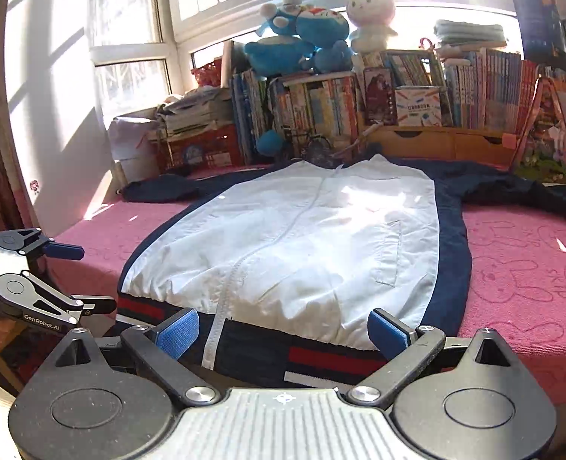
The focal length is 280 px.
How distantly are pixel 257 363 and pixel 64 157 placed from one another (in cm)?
83.5

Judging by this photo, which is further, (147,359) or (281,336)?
(281,336)

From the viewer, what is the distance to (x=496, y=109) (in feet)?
1.78

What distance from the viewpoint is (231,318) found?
25.3 centimetres

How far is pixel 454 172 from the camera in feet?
1.26

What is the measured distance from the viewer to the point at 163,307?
0.943 ft

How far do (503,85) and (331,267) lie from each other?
74.1 cm

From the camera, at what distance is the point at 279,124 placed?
78.8 centimetres

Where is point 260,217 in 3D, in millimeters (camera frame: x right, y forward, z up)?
(-28, 349, 15)

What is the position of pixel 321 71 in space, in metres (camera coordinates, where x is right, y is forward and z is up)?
(0.103, 0.691, 0.438)

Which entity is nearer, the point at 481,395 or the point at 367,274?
the point at 481,395

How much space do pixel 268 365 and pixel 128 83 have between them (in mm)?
1111

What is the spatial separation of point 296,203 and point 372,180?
0.406ft

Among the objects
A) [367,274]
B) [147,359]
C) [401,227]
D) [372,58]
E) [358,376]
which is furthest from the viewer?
[372,58]

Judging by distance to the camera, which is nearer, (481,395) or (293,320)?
(481,395)

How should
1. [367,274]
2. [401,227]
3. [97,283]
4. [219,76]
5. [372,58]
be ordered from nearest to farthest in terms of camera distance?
1. [367,274]
2. [401,227]
3. [97,283]
4. [372,58]
5. [219,76]

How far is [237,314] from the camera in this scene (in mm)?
252

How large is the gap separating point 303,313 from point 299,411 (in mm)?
177

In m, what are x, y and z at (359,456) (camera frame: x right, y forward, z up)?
(0.013, 0.036, -0.038)

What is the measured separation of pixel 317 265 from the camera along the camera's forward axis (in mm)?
242

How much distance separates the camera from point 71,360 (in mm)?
62

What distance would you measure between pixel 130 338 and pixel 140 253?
31.3cm

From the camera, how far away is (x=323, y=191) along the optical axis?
399 millimetres
